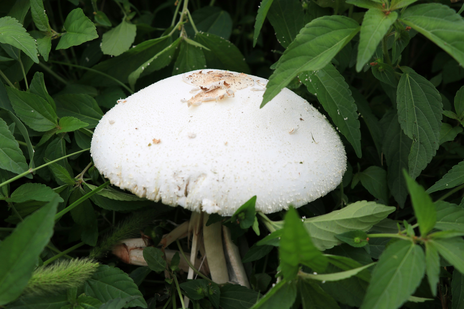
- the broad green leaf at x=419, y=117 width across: 2.7 centimeters
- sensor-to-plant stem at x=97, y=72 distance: 34.0 centimeters
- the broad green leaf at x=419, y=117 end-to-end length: 6.4 centimeters
